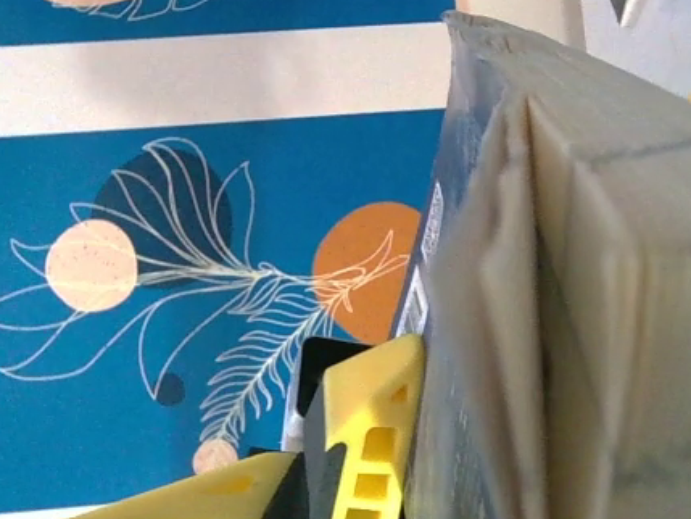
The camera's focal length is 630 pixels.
What distance is the spot at column 356, row 516 from the camera at?
Options: 0.297 m | 0.182 m

0.182 m

What distance is the spot at column 387, row 137 from the camera at?
Options: 0.729 m | 0.403 m

0.729 m

What distance is the spot at column 269, row 348 from the camera at?
Options: 0.156 m | 0.331 m | 0.073 m | 0.705 m

0.705 m

What distance is the spot at column 210, row 240 from the camera at?
Options: 0.164 m | 0.344 m | 0.720 m

0.720 m

What distance is the spot at column 281, row 297 from the camera at?
Options: 0.179 m | 0.711 m | 0.357 m | 1.416 m

0.711 m

What distance is the spot at column 136, row 440 from the camera at?
Options: 0.700 m | 0.345 m

0.700 m

